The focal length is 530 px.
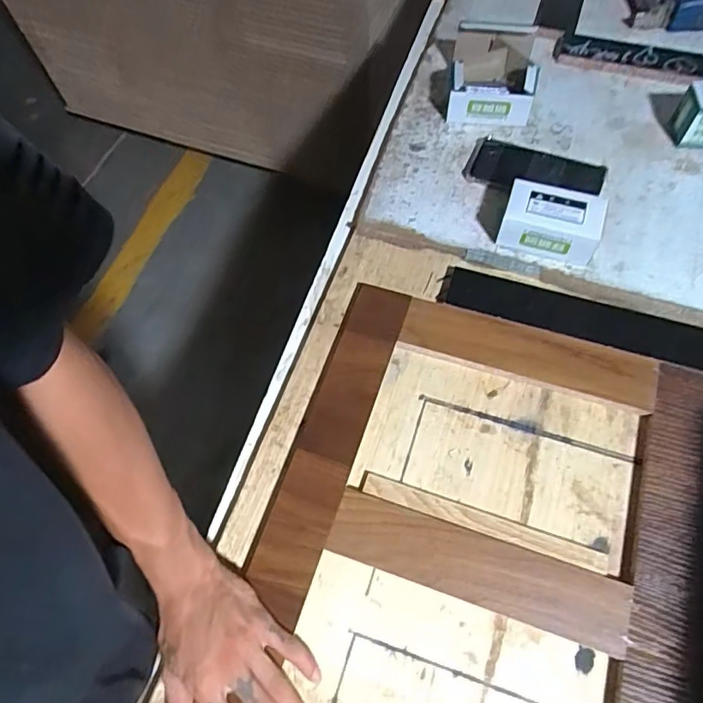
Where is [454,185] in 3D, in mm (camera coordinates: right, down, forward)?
(138, -221, 702)

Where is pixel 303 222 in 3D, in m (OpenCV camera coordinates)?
(-0.162, -0.431, 1.760)

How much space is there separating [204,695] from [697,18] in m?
1.078

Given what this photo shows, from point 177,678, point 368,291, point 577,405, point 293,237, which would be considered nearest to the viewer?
point 177,678

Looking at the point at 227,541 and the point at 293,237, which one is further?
the point at 293,237

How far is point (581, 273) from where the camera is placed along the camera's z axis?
0.631 metres

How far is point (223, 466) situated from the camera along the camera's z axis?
1.958 m

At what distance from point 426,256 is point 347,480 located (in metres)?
0.293

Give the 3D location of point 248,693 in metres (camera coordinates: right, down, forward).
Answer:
(-0.083, 0.274, 0.422)

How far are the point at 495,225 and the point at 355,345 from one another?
238 mm

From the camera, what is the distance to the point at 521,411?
56.2 centimetres

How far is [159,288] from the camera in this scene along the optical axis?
1.875 m

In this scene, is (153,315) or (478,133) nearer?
(478,133)

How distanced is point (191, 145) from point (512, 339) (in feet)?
5.033

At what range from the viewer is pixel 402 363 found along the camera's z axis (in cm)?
59.0

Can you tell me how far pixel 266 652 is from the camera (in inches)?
17.52

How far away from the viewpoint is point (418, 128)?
0.752m

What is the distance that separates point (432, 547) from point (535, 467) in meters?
0.136

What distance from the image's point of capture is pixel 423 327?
58.7 centimetres

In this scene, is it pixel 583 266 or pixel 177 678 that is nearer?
pixel 177 678

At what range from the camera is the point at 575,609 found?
0.461 m

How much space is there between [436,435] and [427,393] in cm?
4.8

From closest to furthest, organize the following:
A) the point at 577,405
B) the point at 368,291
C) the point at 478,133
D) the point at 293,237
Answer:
the point at 577,405, the point at 368,291, the point at 478,133, the point at 293,237
